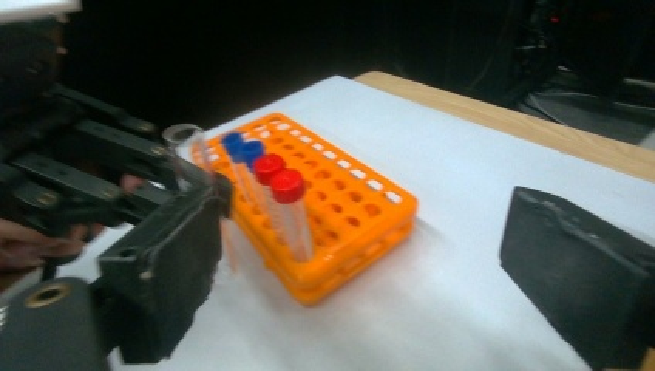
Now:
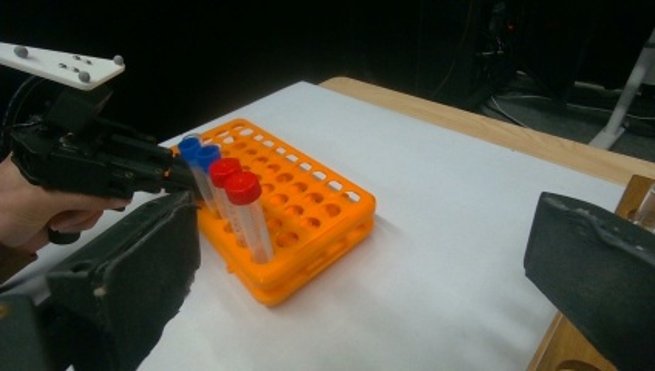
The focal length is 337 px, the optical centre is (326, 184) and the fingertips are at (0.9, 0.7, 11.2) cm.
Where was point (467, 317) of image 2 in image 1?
[505, 325]
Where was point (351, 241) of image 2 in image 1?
[390, 243]
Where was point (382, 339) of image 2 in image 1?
[420, 345]
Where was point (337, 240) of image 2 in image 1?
[377, 241]
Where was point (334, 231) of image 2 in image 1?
[374, 231]
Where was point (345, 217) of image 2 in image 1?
[385, 218]
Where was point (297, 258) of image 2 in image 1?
[336, 258]
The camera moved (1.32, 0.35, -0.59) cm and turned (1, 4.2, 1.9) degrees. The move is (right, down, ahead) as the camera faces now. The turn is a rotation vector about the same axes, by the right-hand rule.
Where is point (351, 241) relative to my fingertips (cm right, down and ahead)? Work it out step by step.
In image 1: (390, 243)
Lens distortion: small
Corrected for the turn = (390, 243) rotated by (-1, -4.2, -1.9) degrees = (367, 247)
Parallax in x = 367 − 351 = 16 px
Pixels from centre = 367 − 326 = 41 px
Depth = (focal length × move right − pixels from centre × move ahead) ÷ parallax = (337 × 1.32 − 41 × (-0.59)) ÷ 16 = (444.84 − (-24.19)) ÷ 16 = 469.03 ÷ 16 = 29.3 cm
Right of the camera = (x − centre x) × depth ÷ focal length = (351 − 326) × 29.3 ÷ 337 = 2.2 cm
Down from the camera = (y − centre y) × depth ÷ focal length = (241 − 184) × 29.3 ÷ 337 = 5.0 cm
From the fingertips = (right, down, depth) − fingertips = (2.2, 5.0, 29.3) − (0.9, 0.7, 11.2) = (1.3, 4.3, 18.1) cm
Would closing now pinch that exact spot? no
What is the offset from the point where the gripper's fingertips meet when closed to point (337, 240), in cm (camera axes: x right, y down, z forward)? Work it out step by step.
In image 1: (377, 241)
Lens distortion: small
Corrected for the turn = (377, 241) rotated by (-1, -4.2, -1.9) degrees = (354, 245)
Parallax in x = 354 − 337 = 17 px
Pixels from centre = 354 − 326 = 28 px
Depth = (focal length × move right − pixels from centre × move ahead) ÷ parallax = (337 × 1.32 − 28 × (-0.59)) ÷ 17 = (444.84 − (-16.52)) ÷ 17 = 461.36 ÷ 17 = 27.1 cm
Right of the camera = (x − centre x) × depth ÷ focal length = (337 − 326) × 27.1 ÷ 337 = 0.9 cm
Down from the camera = (y − centre y) × depth ÷ focal length = (240 − 184) × 27.1 ÷ 337 = 4.5 cm
From the fingertips = (right, down, depth) − fingertips = (0.9, 4.5, 27.1) − (0.9, 0.7, 11.2) = (0.0, 3.8, 15.9) cm
Would closing now pinch that exact spot? no
